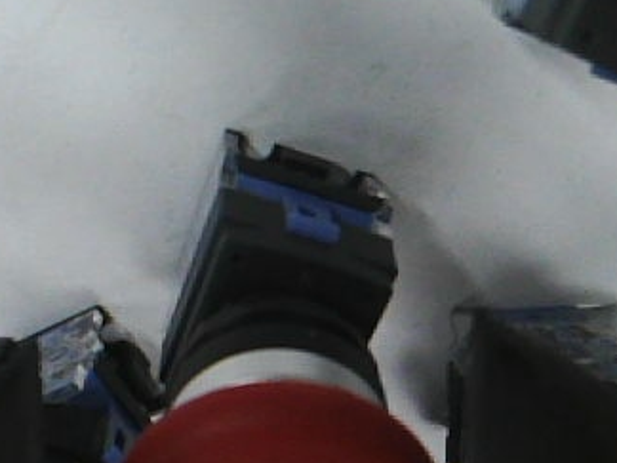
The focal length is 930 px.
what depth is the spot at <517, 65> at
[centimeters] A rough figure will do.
16 cm from the camera.
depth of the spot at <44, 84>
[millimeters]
Roughly 160 mm from the viewpoint.
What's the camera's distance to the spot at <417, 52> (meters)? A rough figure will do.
The spot at <417, 52> sits about 0.16 m away.
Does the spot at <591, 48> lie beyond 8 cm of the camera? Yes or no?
yes
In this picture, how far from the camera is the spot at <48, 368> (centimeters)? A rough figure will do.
Somewhere near 17 cm.
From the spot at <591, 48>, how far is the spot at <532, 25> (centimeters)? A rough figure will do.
About 1 cm.
